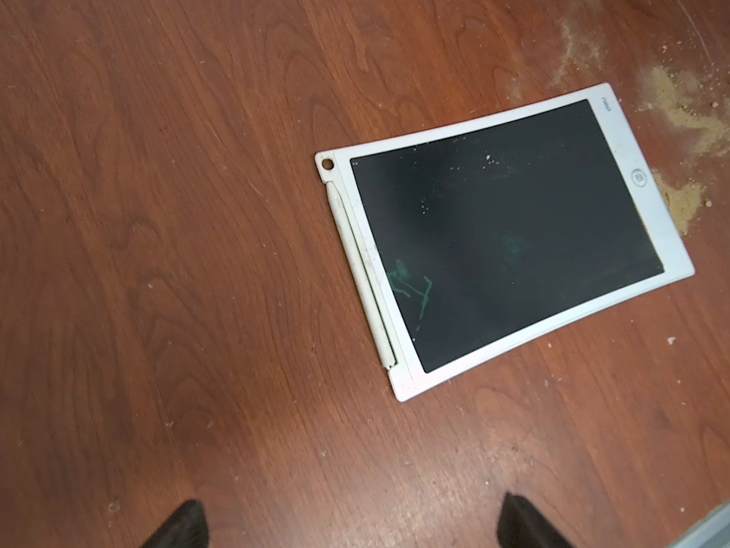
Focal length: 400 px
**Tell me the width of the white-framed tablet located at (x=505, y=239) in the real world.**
15.1cm.

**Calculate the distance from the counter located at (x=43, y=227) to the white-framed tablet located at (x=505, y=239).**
28.7cm.

